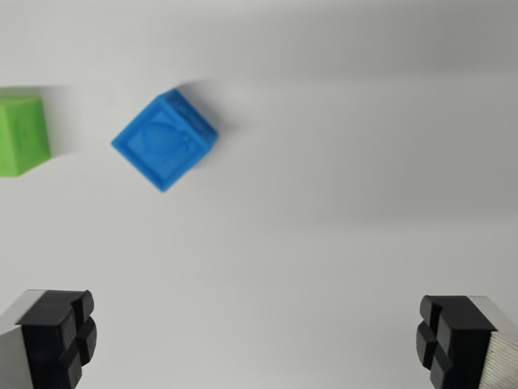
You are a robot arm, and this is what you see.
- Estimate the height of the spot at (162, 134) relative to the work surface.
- About 5.0 cm.
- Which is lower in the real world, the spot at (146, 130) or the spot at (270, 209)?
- The spot at (270, 209).
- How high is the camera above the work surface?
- About 35.2 cm.
